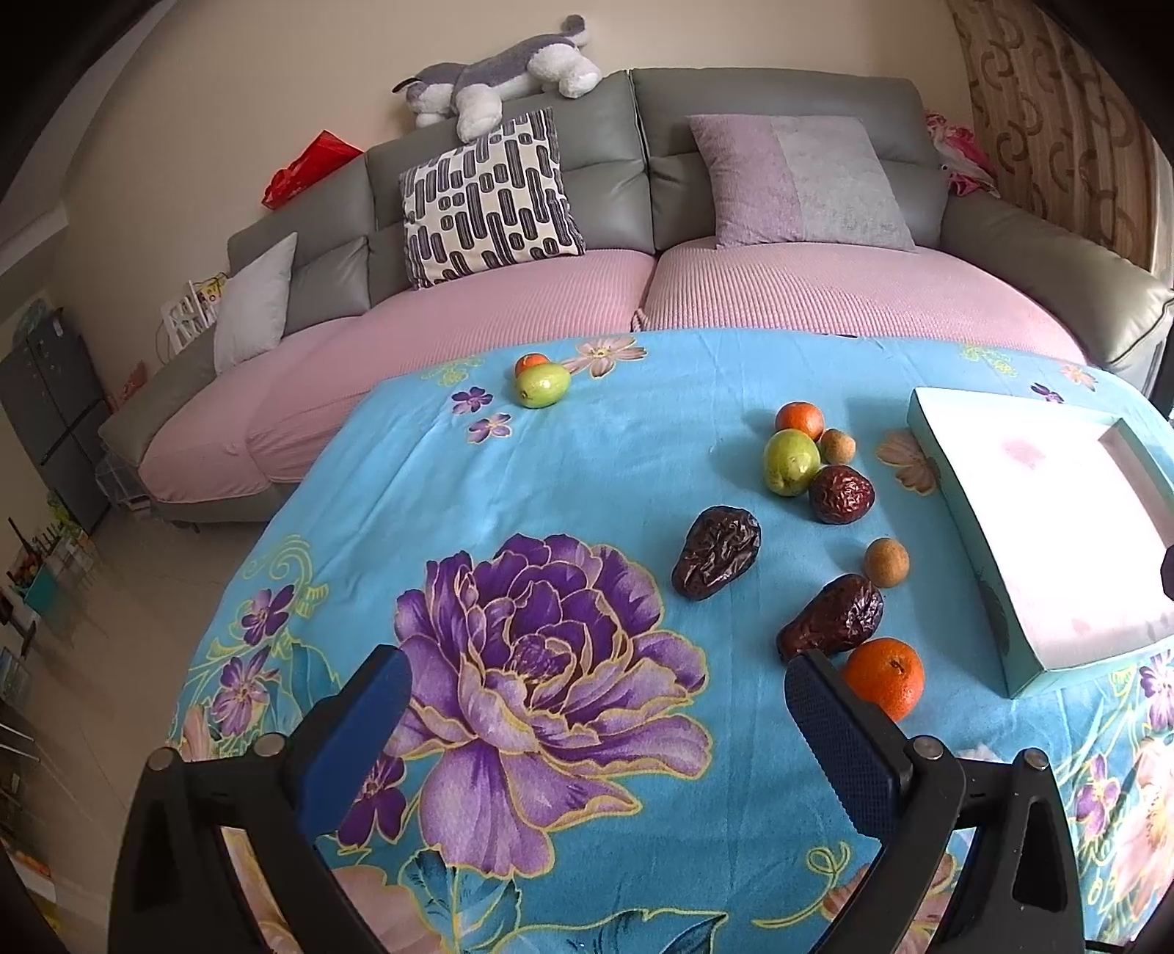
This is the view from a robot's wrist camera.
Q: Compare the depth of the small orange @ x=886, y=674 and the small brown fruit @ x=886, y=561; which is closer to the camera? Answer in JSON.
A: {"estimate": "small orange"}
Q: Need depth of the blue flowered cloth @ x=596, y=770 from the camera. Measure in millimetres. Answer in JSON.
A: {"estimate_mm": 172}
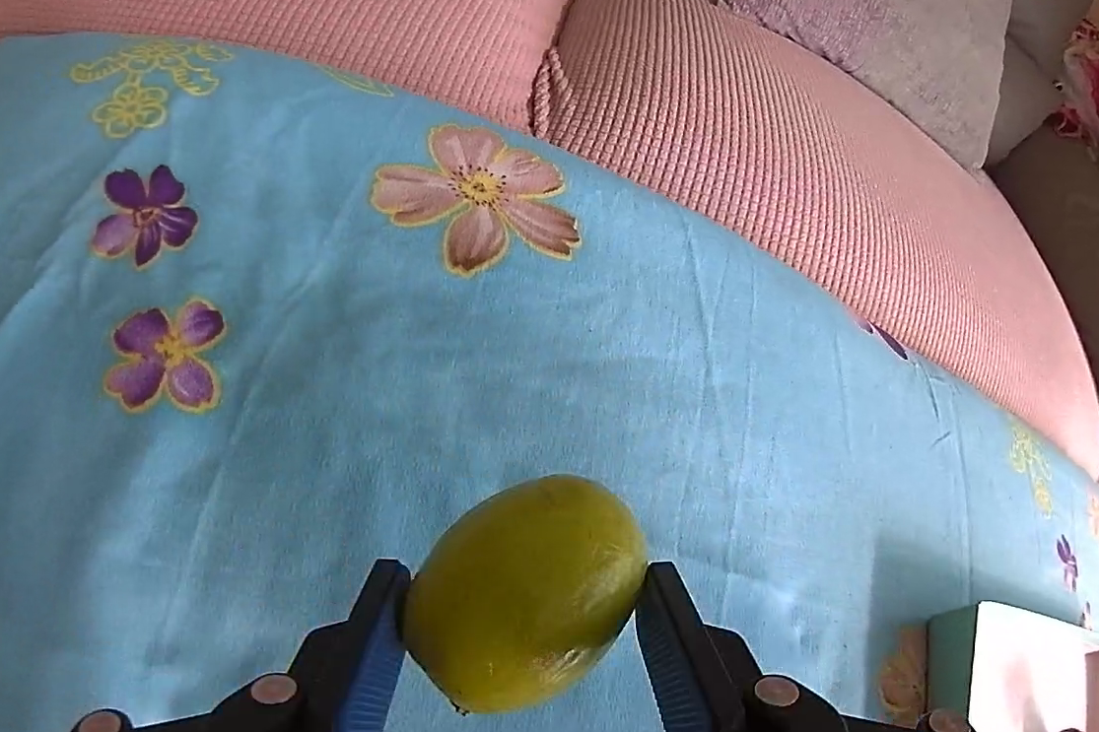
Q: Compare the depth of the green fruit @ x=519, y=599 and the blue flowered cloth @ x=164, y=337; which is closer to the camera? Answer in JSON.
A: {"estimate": "green fruit"}
